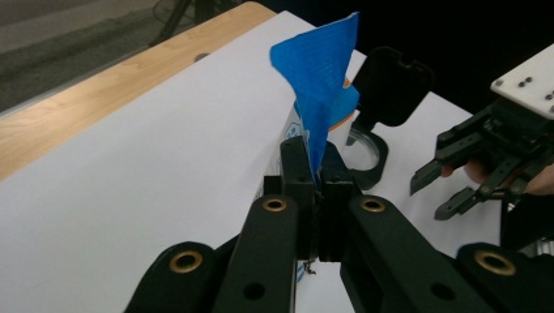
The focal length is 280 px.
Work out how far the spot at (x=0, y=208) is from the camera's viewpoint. About 258 mm
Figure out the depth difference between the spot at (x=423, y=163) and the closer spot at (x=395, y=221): About 369 mm
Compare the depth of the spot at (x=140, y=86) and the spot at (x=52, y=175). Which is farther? The spot at (x=140, y=86)
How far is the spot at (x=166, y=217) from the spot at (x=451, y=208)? About 272 mm
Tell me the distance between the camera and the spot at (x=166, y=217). About 289 mm
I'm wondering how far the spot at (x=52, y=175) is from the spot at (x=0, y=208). About 47 mm
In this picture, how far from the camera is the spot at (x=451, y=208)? About 252 mm
